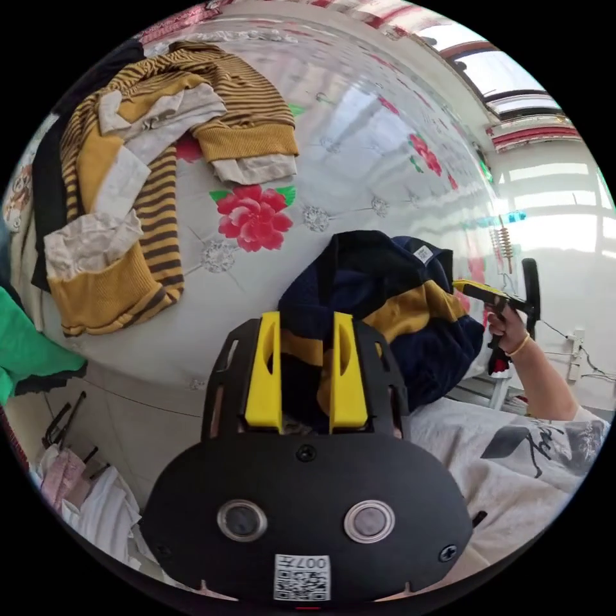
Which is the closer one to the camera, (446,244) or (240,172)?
(240,172)

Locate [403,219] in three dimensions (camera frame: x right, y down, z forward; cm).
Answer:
(16.3, -16.3, 26.5)

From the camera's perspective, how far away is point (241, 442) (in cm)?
4.7

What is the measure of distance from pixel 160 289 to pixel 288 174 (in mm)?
183

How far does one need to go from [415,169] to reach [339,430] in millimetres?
494

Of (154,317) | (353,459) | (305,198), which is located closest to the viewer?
(353,459)

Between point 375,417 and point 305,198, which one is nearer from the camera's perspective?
point 375,417

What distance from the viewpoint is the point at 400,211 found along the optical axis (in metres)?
0.261

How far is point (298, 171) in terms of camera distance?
0.187 m

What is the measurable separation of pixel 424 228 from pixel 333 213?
0.713 ft

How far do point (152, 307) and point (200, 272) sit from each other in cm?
5.7

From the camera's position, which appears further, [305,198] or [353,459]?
[305,198]

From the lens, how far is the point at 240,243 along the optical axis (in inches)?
6.62

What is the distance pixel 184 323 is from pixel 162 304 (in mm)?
32

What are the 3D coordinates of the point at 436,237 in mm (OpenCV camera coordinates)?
(272, -163, 314)

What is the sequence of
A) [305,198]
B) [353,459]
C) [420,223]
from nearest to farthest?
[353,459], [305,198], [420,223]

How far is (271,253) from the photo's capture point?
182 mm

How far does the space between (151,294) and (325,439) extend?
15.8 cm

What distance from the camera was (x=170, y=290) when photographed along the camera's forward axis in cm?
13.1

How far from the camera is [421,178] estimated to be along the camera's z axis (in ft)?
0.977

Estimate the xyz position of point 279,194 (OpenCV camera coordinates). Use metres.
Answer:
(-0.035, -0.135, 0.180)

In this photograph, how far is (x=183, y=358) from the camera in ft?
0.497

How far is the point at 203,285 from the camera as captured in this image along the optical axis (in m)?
0.156
